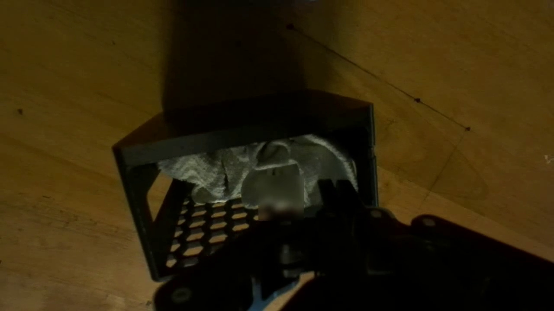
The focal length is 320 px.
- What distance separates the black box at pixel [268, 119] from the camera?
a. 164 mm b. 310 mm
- a
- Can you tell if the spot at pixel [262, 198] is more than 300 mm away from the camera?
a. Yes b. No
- b
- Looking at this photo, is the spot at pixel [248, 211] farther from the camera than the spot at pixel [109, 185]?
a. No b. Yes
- a
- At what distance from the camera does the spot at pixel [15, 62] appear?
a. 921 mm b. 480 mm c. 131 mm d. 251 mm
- d
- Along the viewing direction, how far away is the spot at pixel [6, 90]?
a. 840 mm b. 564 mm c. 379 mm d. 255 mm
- d
